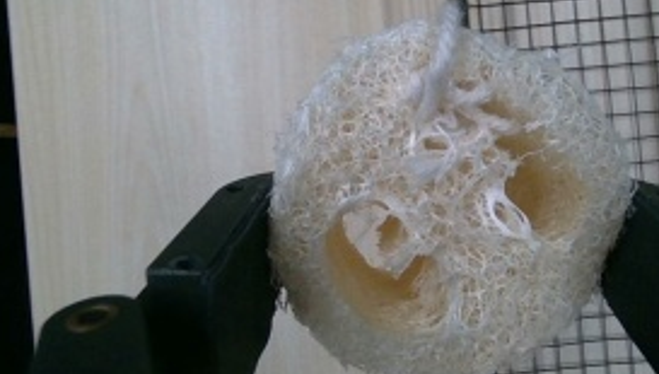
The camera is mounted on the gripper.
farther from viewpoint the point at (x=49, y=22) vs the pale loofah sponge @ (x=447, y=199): point at (x=49, y=22)
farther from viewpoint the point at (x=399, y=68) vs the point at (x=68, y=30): point at (x=68, y=30)
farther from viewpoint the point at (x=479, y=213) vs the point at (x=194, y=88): point at (x=194, y=88)
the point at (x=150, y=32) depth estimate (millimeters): 298
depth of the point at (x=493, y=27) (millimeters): 269
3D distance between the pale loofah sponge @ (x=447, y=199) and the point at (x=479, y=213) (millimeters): 5
